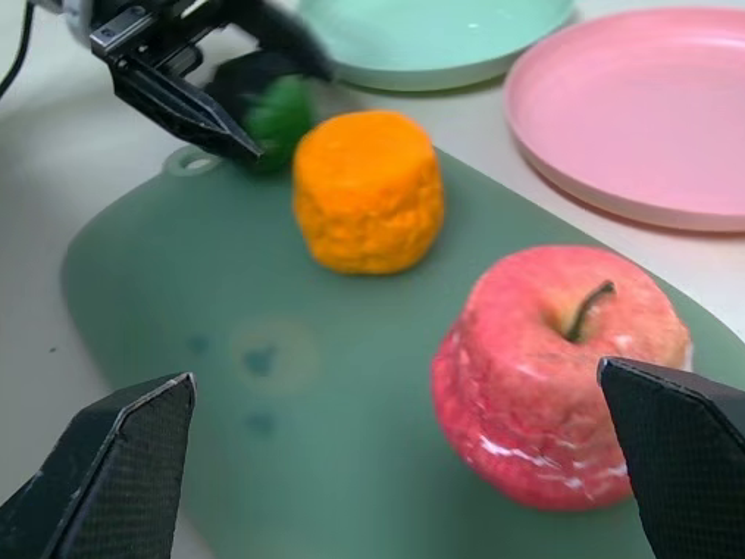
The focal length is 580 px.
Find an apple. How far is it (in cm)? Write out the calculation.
Position in the image: (520, 411)
Opposite edges: (501, 490), (613, 253)
Size in pixels = √((613 − 501)² + (490 − 253)²) = 262 px
Actual size ≈ 7.7 cm
Depth = focal length × actual size / size in pixels = 580 × 7.7 / 262 = 17.0 cm
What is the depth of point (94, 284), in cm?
28.3
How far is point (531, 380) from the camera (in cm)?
15.2
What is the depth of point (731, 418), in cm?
7.0
